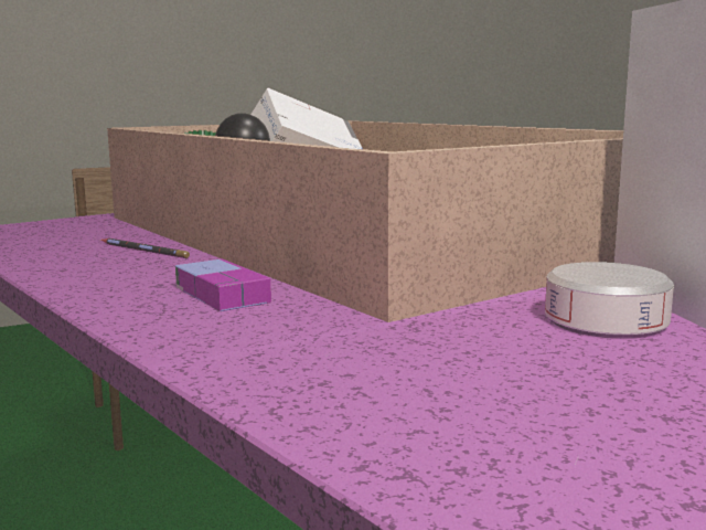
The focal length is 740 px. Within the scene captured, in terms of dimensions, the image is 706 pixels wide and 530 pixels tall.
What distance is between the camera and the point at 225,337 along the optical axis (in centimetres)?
50.3

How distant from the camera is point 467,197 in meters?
0.56

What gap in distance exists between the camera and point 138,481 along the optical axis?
215.0cm

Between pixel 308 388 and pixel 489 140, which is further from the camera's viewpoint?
pixel 489 140

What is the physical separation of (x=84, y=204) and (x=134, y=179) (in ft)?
5.64

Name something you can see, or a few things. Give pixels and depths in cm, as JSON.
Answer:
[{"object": "can", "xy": [609, 299], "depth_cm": 48.6}, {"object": "box", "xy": [223, 284], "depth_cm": 56.2}, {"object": "pen", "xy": [147, 247], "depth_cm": 78.0}]

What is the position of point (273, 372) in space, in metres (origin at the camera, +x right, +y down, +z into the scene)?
(-0.047, 0.063, 0.438)

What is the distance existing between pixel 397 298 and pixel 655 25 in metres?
0.28

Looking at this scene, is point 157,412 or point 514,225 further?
point 514,225

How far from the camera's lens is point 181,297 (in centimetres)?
60.4

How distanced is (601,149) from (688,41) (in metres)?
0.14

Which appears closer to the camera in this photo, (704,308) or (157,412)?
(157,412)

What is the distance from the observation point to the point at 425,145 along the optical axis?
3.470ft

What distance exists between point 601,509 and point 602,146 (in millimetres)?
420

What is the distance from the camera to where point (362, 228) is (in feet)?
1.78

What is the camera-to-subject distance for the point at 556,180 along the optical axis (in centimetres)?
61.3

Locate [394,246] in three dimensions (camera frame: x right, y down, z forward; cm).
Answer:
(2.9, -1.3, 52.4)

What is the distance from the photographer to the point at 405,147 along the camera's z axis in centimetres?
109.4
